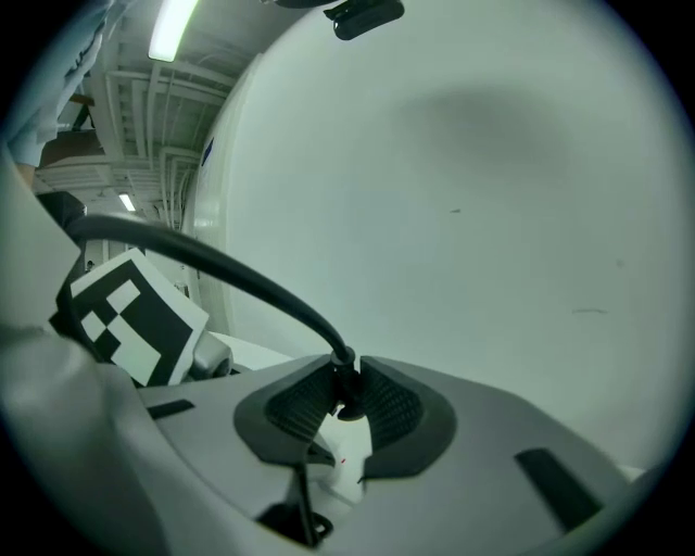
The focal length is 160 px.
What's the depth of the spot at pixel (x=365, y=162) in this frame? 7.1 inches
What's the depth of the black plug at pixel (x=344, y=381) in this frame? 3.7 inches
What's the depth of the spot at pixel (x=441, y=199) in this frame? 5.8 inches
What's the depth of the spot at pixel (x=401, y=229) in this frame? 7.0 inches
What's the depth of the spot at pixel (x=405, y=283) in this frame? 7.3 inches
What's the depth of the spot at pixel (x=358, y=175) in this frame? 7.4 inches
